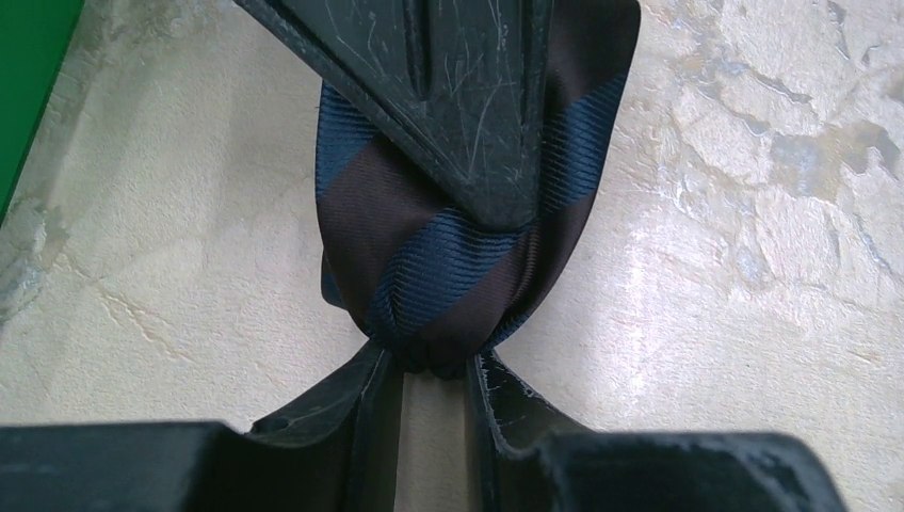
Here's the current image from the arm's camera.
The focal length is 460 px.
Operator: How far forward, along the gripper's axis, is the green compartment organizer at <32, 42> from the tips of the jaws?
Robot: approximately 87 millimeters
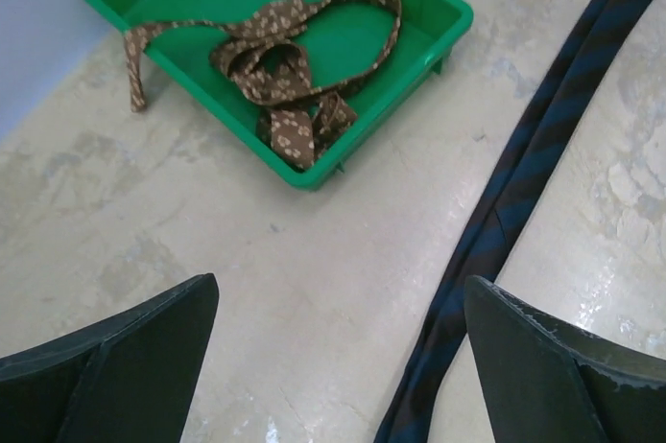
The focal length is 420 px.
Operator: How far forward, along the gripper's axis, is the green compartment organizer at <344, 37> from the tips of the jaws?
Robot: approximately 381 millimeters
